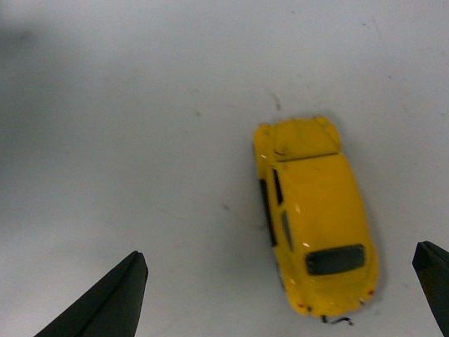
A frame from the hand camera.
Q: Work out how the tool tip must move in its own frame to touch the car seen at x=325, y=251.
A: 1.1 in to the right, 1.0 in down, 1.2 in forward
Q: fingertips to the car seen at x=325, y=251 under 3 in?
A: Yep
